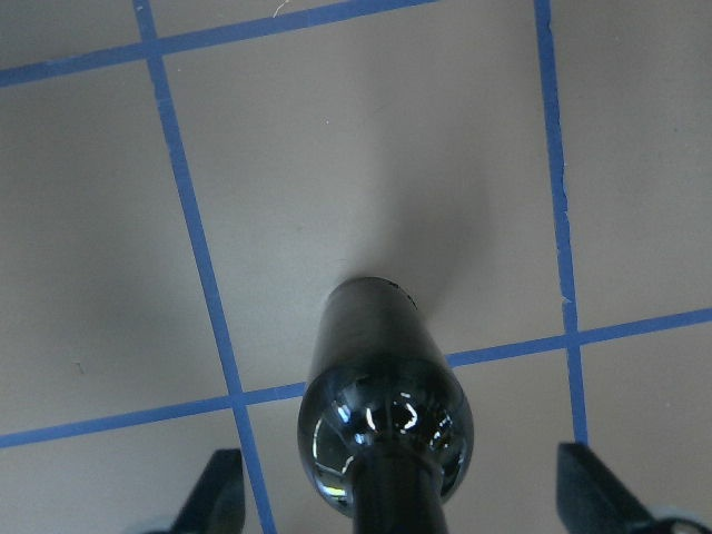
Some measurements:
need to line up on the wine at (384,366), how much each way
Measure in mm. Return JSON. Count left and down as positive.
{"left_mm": 2, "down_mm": -15}

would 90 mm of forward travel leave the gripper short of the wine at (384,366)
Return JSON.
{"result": false}

